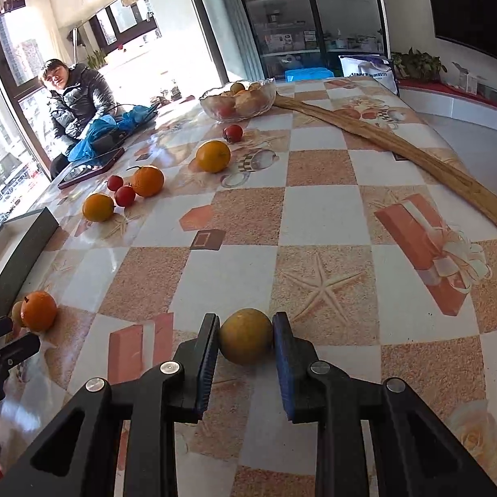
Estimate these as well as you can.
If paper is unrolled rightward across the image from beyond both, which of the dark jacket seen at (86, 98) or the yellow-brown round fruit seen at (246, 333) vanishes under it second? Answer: The yellow-brown round fruit
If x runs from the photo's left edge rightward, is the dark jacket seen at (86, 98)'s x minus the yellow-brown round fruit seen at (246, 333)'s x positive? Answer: No
